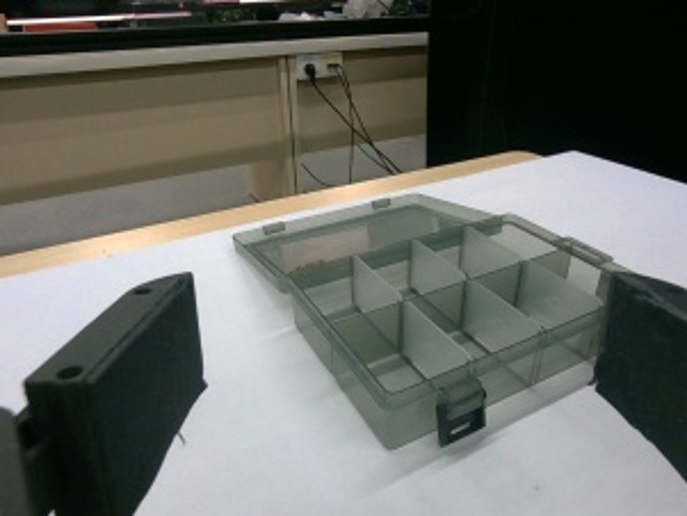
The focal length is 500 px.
- range to the surface at (x=418, y=126): 79 inches
- the surface at (x=679, y=430) vs the surface at (x=644, y=199) nearer: The surface at (x=679, y=430)
- foreground pick, the surface at (x=530, y=508) vs the surface at (x=457, y=30): The surface at (x=530, y=508)
- estimated 3D distance, the surface at (x=679, y=430) to the surface at (x=530, y=508): 6 inches
- the surface at (x=291, y=384) camera distance: 11 inches
